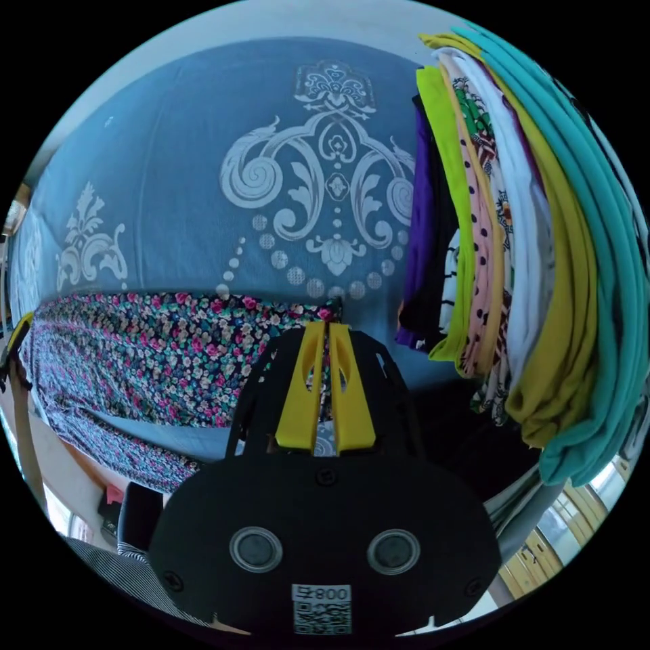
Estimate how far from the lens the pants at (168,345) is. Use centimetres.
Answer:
Roughly 20.8 cm.
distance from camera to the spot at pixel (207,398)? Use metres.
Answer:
0.241 m, roughly.
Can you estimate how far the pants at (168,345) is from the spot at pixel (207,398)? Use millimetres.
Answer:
About 95 mm, straight-line.
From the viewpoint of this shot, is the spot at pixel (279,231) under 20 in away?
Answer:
Yes
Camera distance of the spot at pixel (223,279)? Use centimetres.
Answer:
Roughly 20.3 cm.
